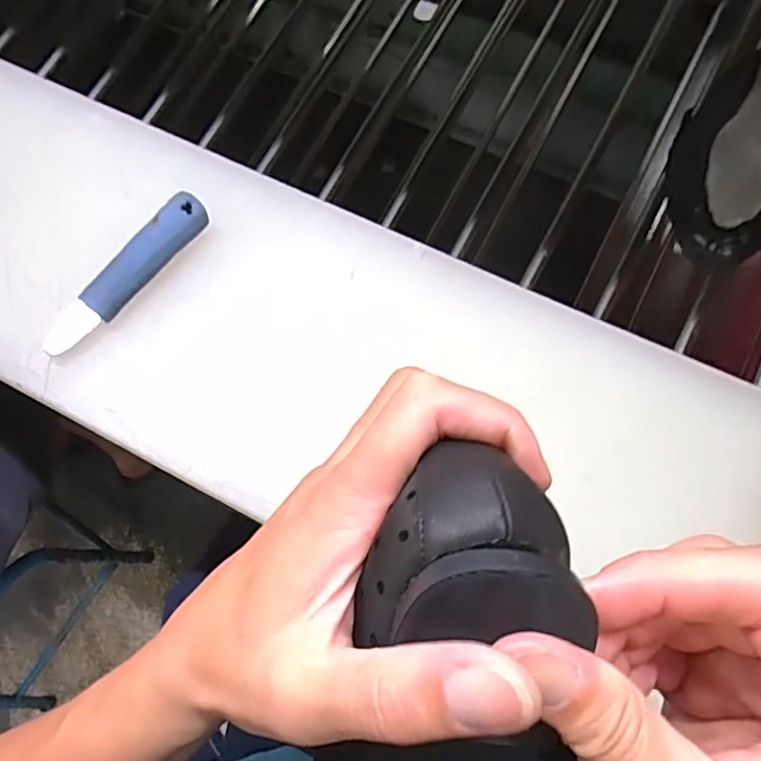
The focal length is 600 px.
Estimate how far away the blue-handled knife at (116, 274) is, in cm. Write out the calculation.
Edge pixels: (199, 200), (47, 354)
True size across the view: about 16.1 cm
Size in the image = sqrt((199 - 47)^2 + (354 - 200)^2) = 216 px
Distance from the camera = focal length * true size / size in the image = 600 * 16.1 / 216 = 44.7 cm
